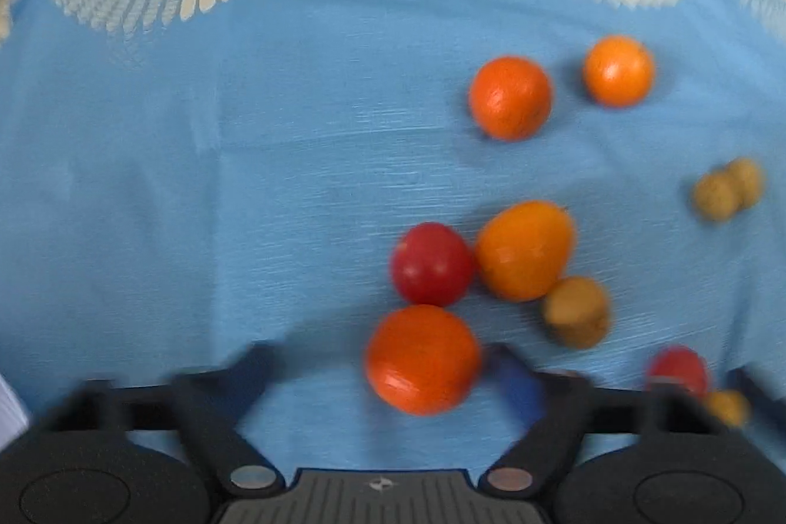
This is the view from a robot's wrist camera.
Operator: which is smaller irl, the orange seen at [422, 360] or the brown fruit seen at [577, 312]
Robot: brown fruit
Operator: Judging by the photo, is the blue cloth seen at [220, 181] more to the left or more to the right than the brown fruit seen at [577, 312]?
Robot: left
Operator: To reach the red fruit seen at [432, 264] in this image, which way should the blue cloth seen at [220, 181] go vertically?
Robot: down
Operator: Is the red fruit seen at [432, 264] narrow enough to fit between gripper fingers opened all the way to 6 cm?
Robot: yes
